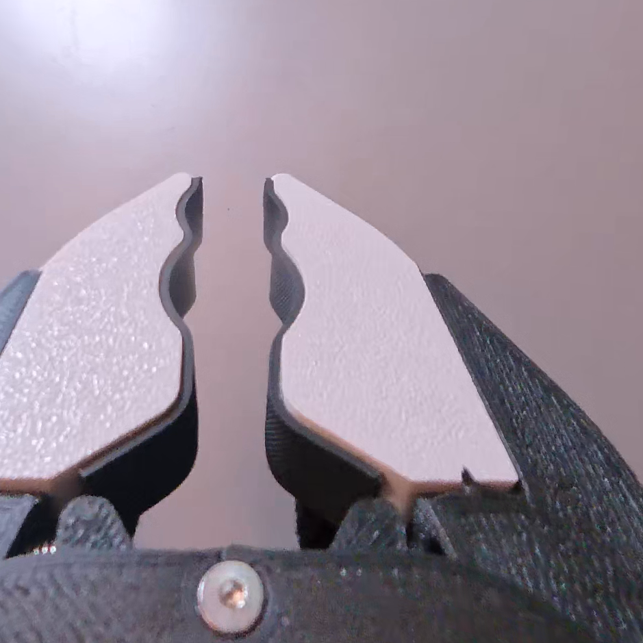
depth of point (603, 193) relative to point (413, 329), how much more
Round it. 9cm.
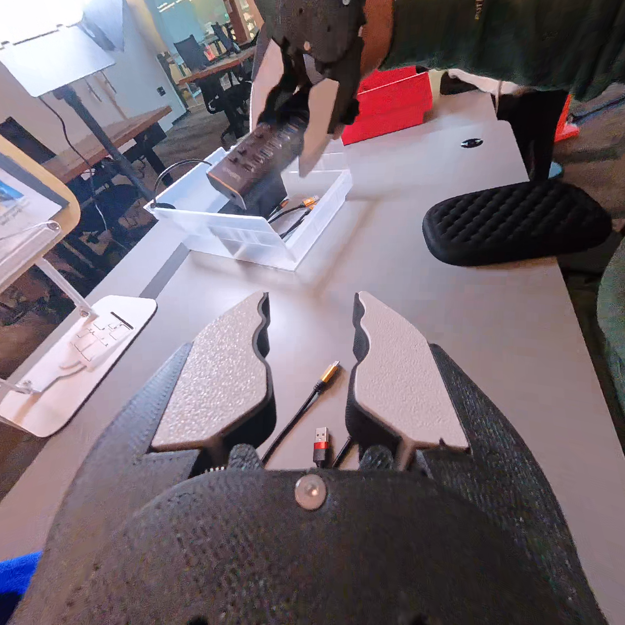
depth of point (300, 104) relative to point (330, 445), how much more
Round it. 5cm.
